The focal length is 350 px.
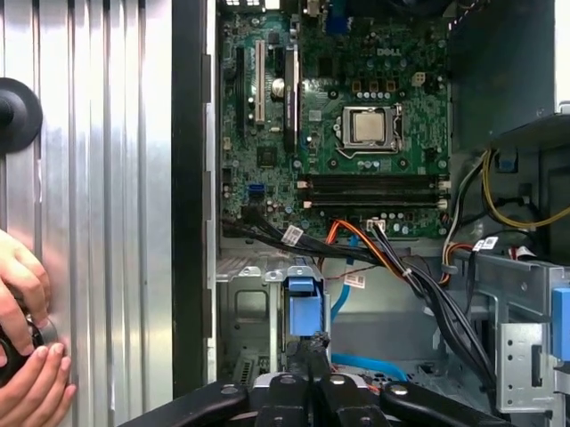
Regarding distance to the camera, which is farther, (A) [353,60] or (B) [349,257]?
(A) [353,60]

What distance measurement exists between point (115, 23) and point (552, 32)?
41.8 cm

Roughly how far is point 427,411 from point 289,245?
21.9cm

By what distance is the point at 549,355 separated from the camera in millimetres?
236

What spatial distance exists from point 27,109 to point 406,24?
428 mm

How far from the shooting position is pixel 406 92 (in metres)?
0.379

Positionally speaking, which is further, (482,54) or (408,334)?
(408,334)

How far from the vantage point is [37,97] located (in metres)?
0.395

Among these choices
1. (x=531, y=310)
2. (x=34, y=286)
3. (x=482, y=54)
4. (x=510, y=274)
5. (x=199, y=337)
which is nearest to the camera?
(x=199, y=337)

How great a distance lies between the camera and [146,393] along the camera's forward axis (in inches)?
15.71

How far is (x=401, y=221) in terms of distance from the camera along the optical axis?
1.243 feet

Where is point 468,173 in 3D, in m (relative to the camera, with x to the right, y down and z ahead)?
(0.197, -0.048, 0.375)

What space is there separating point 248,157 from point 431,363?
0.308 metres

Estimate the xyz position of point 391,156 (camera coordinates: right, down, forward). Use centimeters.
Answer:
(11.6, -6.7, 37.9)

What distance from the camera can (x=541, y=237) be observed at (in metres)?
0.380

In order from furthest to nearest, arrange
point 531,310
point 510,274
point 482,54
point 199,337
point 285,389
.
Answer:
point 482,54
point 510,274
point 531,310
point 199,337
point 285,389

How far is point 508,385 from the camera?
0.236 m

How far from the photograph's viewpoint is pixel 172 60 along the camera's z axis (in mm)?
222

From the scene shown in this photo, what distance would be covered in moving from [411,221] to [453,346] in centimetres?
14.0

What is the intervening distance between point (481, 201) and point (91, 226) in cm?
43.8

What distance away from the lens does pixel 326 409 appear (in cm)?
10.7

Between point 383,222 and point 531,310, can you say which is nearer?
point 531,310

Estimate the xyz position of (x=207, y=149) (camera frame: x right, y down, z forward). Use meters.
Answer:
(-0.049, -0.045, 0.227)
